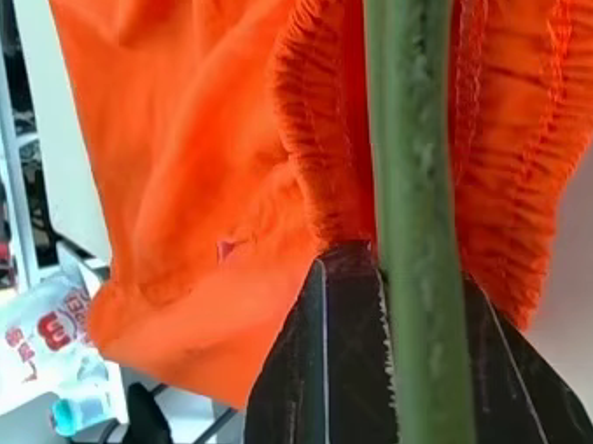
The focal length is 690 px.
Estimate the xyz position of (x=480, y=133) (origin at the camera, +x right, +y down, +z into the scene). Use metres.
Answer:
(0.027, -0.013, 0.099)

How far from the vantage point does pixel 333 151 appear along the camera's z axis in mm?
97

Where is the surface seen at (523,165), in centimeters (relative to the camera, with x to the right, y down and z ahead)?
(3.3, -0.8, 9.8)

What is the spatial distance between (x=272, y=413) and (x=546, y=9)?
0.067 m

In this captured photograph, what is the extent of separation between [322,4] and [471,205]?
3.5 centimetres

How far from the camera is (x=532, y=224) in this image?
9.9 centimetres

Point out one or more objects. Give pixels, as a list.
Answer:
- green wire [422,158]

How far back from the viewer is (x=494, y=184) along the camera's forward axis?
98 mm

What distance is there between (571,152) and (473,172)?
0.015 m

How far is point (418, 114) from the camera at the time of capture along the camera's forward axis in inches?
2.47

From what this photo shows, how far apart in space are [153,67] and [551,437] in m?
0.232

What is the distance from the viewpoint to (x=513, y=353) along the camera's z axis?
0.067 meters

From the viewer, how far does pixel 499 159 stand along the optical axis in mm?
98

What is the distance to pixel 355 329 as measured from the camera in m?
0.067

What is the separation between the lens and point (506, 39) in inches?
3.97
